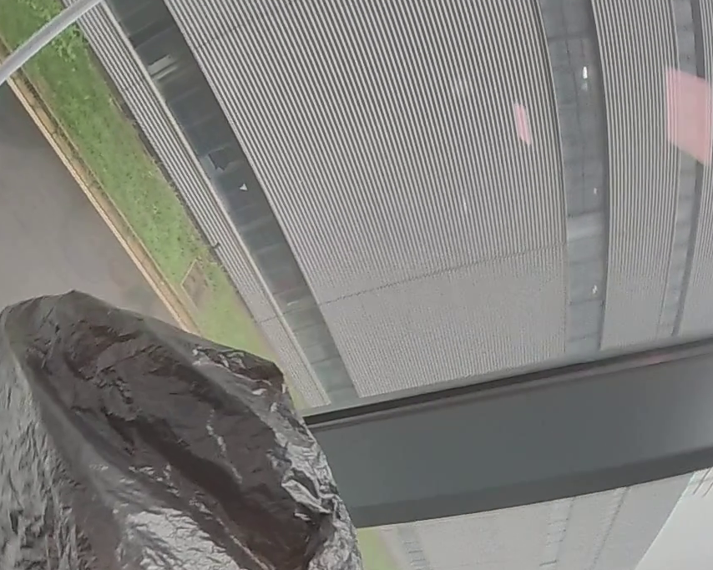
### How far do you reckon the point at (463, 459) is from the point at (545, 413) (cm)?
12.8 cm

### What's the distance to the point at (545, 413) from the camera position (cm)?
54.7 cm

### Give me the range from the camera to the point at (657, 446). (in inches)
18.8 in

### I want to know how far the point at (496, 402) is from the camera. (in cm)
57.7 cm

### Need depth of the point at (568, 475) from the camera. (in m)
0.477 m

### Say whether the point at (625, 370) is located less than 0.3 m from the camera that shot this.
nope

